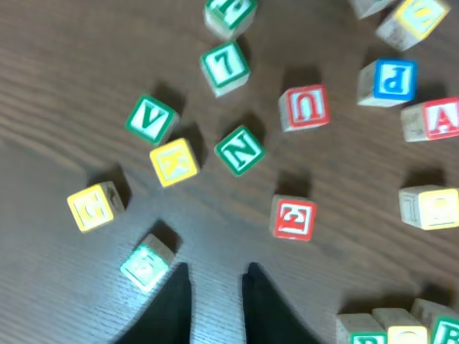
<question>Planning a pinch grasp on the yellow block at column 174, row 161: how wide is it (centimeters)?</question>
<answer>3.1 centimeters</answer>
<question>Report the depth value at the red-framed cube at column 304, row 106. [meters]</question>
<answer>0.244 meters</answer>
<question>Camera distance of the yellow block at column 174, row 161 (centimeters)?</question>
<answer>24.8 centimeters</answer>
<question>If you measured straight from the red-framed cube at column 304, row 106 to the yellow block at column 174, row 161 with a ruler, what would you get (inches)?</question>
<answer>4.3 inches</answer>
